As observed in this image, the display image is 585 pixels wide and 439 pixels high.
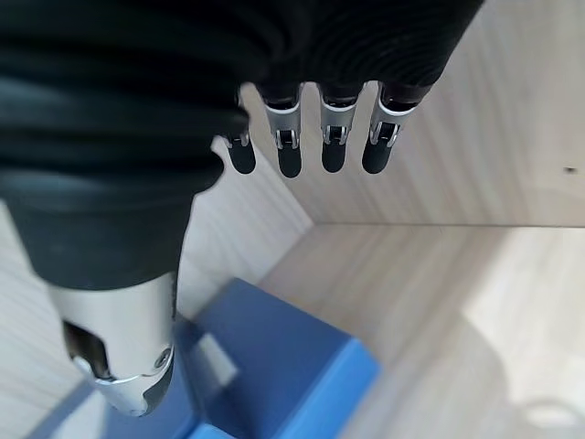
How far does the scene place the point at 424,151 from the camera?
0.791 ft

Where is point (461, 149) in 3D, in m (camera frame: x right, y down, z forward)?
(0.138, -0.064, 0.219)

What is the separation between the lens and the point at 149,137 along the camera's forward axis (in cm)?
4.4

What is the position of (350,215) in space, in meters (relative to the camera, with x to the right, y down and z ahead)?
(0.093, -0.024, 0.372)

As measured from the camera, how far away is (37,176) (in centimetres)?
3.9

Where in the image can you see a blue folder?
(273, 358)

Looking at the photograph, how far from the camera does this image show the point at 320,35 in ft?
0.20

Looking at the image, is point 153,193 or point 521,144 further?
point 521,144

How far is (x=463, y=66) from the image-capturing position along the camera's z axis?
0.17 metres

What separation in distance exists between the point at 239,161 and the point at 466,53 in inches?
5.73

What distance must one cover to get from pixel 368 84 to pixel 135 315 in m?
0.23

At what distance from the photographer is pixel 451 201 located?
26.5 cm

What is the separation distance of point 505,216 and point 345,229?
0.571 feet

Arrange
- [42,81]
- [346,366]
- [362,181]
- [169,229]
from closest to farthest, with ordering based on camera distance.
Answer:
[42,81] < [169,229] < [346,366] < [362,181]

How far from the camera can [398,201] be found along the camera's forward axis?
0.31 m

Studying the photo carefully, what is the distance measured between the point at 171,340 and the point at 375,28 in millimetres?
87

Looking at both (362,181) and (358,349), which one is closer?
(358,349)

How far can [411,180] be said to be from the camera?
0.905ft
